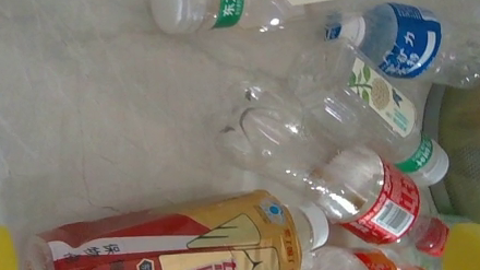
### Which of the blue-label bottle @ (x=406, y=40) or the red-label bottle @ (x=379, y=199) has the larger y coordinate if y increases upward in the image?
The blue-label bottle.

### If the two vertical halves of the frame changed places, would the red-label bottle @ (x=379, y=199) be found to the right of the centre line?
No.

